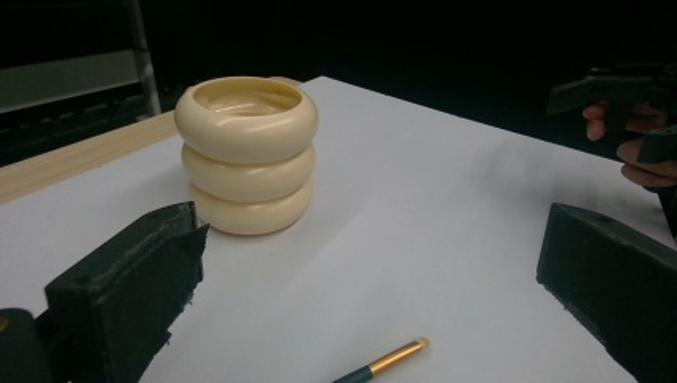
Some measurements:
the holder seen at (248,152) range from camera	22.6cm
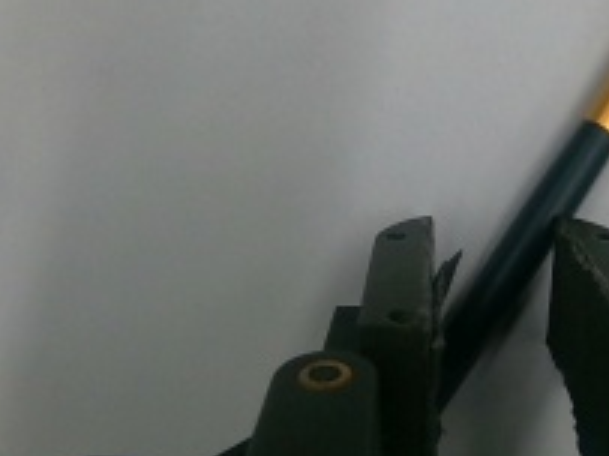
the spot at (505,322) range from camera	10.7cm
